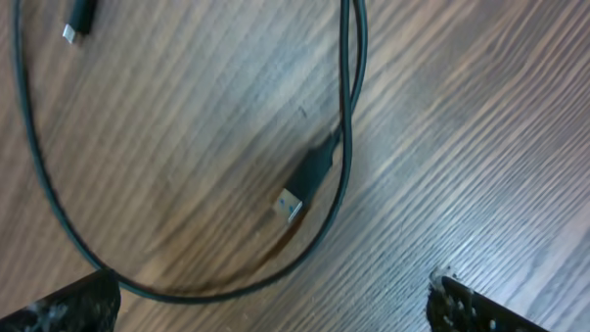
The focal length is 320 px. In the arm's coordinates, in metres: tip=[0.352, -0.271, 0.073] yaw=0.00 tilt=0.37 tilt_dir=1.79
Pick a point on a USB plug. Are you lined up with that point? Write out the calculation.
USB plug: pixel (306, 179)
Where the gripper would land: (287, 226)
Error right in the picture ≈ 0.010 m
Error up in the picture ≈ 0.026 m
Picture right, in the arm's axes = (cos(yaw), sin(yaw)) = (cos(0.00), sin(0.00)) = (1.000, 0.000)
Picture up, in the arm's axes = (-sin(yaw), cos(yaw)) = (0.000, 1.000)
Move = error right × picture right + error up × picture up = 0.010 × (1.000, 0.000) + 0.026 × (0.000, 1.000) = (0.010, 0.026) m
Target = tip + move = (0.352, -0.271) + (0.010, 0.026) = (0.362, -0.245) m
Distance to move = √(0.010² + 0.026²) = 0.028 m
Lined up (within 0.02 m)? 0.028 ≥ 0.02, so no
